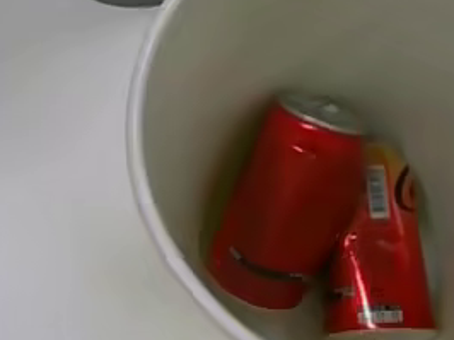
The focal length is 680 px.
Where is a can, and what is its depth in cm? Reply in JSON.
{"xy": [302, 175], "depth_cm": 35.5}
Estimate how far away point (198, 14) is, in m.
0.276
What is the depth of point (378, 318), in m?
0.377
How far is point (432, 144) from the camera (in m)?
0.394
